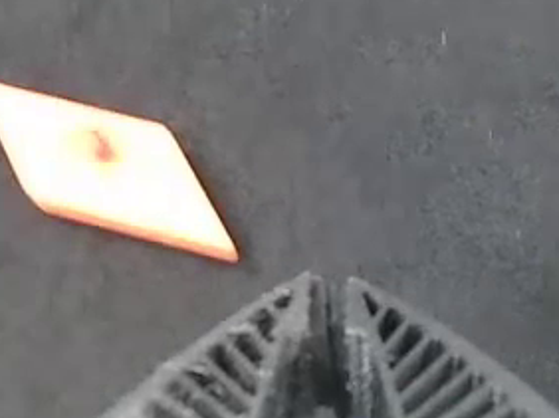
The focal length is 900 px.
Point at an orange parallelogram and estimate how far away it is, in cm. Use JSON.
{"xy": [100, 171], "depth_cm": 21.0}
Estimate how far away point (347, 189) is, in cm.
21.9
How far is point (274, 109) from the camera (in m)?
0.228
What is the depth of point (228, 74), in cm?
23.2
